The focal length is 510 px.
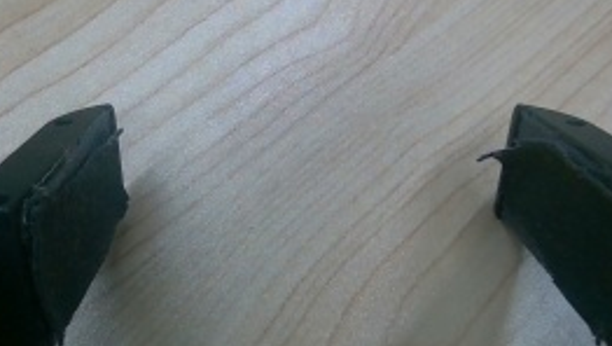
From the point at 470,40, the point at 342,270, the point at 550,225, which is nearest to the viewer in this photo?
the point at 550,225

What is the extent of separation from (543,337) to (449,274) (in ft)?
0.07

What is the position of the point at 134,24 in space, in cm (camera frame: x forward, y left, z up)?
(12.0, 4.2, 3.6)

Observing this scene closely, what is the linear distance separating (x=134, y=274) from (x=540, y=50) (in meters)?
0.10

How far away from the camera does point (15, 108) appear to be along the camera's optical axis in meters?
0.11

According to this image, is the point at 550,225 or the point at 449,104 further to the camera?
the point at 449,104

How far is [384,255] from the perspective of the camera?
10.2 centimetres

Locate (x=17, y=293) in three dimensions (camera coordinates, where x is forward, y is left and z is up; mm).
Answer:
(59, 35, -14)

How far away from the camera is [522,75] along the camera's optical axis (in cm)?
12.0

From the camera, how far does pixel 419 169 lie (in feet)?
0.36

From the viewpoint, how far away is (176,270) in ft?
0.32

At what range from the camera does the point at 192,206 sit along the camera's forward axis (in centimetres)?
10.3

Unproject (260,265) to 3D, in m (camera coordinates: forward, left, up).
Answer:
(0.100, 0.009, -0.018)

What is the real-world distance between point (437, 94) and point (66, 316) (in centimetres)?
8.8

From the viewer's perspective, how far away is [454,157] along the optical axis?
0.11 metres

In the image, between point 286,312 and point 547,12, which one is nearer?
point 286,312

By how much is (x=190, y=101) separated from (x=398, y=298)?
0.198ft

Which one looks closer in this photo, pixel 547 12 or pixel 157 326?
pixel 157 326

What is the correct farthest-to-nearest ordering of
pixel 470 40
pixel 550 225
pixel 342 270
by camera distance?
pixel 470 40 → pixel 342 270 → pixel 550 225

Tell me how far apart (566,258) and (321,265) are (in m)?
0.04

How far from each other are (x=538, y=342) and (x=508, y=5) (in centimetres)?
7.9

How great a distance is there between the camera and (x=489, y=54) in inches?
4.80

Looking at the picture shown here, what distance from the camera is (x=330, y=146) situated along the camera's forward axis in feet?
0.36
